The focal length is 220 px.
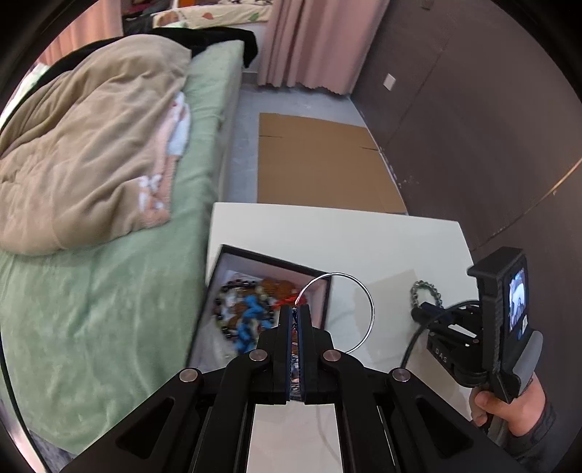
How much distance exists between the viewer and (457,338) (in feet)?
0.547

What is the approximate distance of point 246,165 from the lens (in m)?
0.893

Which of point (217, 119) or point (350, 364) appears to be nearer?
point (350, 364)

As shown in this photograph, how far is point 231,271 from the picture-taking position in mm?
218

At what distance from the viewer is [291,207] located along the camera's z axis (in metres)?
0.291

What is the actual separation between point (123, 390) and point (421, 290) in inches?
15.59

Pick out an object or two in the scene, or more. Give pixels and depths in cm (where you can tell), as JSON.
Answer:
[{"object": "box", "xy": [218, 283], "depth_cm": 19.8}, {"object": "silver bangle", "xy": [336, 312]}]

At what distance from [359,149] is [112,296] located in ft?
4.011

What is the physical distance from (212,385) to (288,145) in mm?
1089

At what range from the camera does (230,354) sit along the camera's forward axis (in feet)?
0.588

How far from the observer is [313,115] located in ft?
3.805

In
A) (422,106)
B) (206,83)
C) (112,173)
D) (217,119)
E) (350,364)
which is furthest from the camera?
(422,106)

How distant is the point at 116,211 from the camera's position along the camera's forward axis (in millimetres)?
211

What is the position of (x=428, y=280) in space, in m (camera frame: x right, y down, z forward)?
(0.199, 0.041, 0.285)

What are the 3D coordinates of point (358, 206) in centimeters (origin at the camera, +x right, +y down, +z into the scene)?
(27.6, -19.7, 90.6)

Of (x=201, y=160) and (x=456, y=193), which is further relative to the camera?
(x=456, y=193)

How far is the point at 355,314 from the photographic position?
0.807 feet

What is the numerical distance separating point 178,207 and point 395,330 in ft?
1.052
